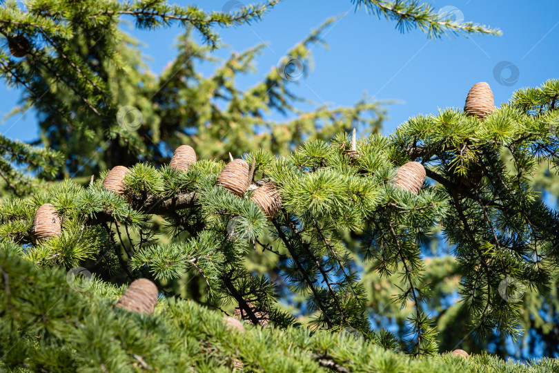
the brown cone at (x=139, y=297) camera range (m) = 0.815
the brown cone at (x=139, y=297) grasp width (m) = 0.049
